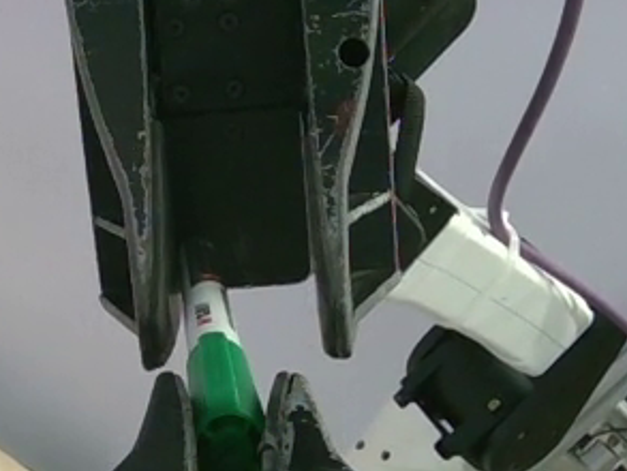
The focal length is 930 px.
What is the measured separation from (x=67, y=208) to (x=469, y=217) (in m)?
0.516

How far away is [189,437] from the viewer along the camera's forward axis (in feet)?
0.369

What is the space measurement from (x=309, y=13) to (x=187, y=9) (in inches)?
1.50

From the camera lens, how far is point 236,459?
0.348 ft

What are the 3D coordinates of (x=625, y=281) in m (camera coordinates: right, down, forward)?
(0.301, 0.046, 0.925)

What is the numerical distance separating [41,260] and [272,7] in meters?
0.668

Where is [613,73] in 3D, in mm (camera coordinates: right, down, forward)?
(268, -145, 866)

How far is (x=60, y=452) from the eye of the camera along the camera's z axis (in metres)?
0.924

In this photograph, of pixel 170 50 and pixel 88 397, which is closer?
pixel 170 50

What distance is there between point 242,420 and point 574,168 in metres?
0.809

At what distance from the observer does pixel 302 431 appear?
0.117 m

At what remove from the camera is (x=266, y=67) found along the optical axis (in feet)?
0.843

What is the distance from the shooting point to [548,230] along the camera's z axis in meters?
0.901

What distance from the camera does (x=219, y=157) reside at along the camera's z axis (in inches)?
10.24

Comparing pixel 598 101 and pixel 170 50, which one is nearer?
pixel 170 50

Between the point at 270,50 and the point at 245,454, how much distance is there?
167 millimetres

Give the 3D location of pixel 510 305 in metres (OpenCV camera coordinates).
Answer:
(0.104, 0.038, 0.505)

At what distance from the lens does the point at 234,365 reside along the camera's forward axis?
0.465 ft

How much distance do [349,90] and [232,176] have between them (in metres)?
0.050

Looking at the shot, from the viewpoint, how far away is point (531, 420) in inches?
22.27
